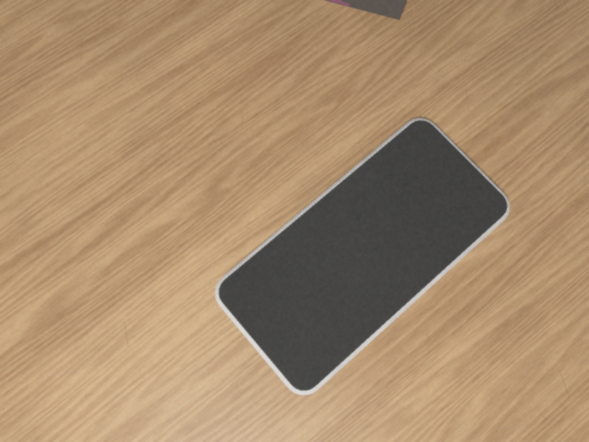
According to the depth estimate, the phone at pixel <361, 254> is 32.8cm from the camera.
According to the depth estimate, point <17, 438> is 30.9cm from the camera.
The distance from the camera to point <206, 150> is 35.2cm.
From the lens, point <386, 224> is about 33.3cm away.
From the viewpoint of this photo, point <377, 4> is 36.6cm away.
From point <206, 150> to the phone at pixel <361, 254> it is 10.7cm.
